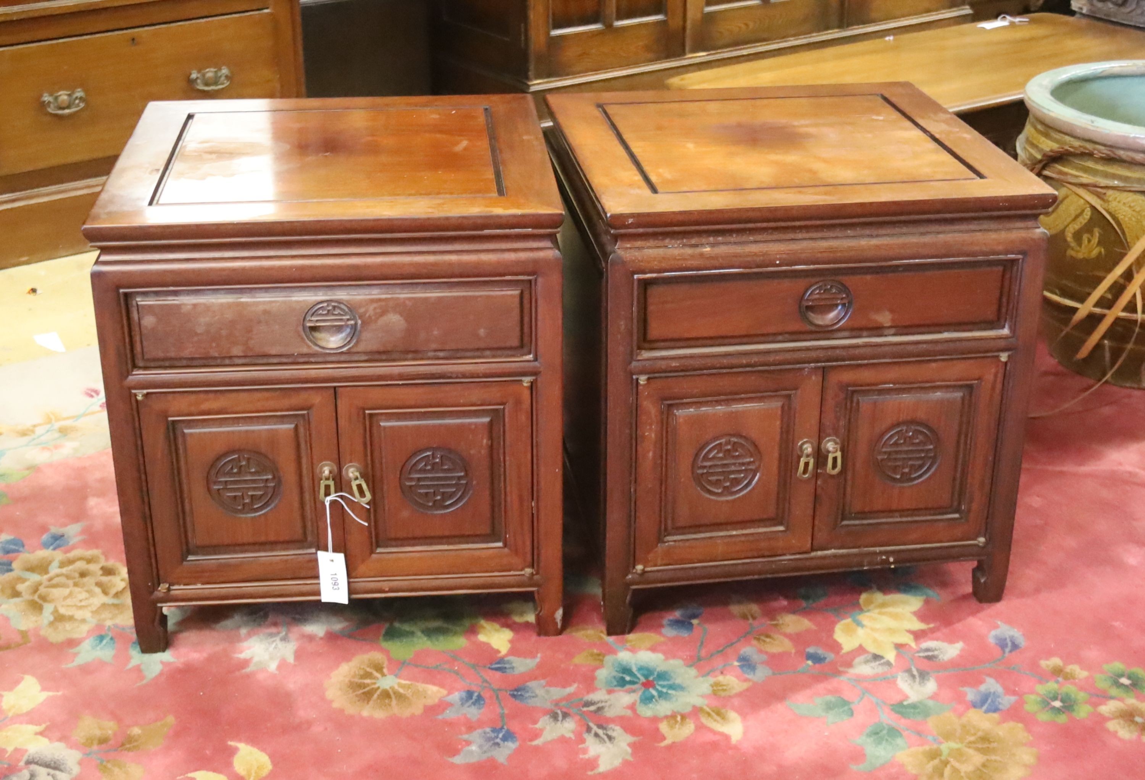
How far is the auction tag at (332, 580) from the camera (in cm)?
178.9
